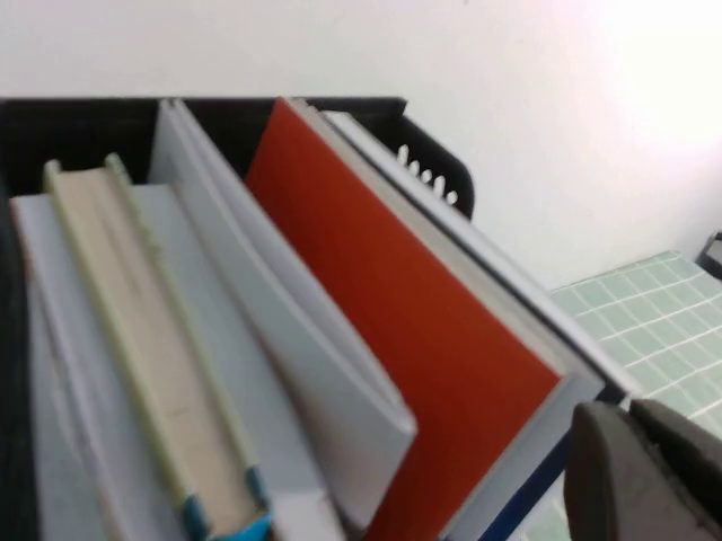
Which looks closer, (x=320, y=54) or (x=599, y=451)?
(x=599, y=451)

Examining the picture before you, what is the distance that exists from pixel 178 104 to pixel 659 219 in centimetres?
75.0

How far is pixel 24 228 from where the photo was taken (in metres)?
0.272

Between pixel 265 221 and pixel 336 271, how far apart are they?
80 mm

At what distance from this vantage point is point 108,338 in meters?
0.240

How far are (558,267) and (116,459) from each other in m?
0.698

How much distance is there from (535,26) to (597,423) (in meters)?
0.461

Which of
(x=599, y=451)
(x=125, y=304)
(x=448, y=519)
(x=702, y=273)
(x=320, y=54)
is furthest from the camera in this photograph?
(x=702, y=273)

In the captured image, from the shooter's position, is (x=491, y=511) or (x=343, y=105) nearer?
(x=491, y=511)

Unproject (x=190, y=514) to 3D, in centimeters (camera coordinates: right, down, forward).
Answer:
(-4.8, 6.6, 19.3)

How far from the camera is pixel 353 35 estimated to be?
0.415 metres

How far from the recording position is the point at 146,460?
207mm

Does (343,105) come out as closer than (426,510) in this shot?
No

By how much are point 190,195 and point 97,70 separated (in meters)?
0.089

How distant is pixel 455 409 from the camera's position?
0.973 feet

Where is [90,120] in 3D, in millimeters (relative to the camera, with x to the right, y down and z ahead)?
(-134, -78, 342)

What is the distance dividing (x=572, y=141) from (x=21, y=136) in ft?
1.585

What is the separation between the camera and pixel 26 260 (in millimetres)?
268

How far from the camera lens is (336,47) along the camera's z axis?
41.4 cm

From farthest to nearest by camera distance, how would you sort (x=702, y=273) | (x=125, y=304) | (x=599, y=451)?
1. (x=702, y=273)
2. (x=125, y=304)
3. (x=599, y=451)

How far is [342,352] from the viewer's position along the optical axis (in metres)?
0.245

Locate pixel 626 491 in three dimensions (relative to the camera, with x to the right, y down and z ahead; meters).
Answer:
(0.032, 0.026, 0.084)

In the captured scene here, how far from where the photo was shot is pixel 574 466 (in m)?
0.114
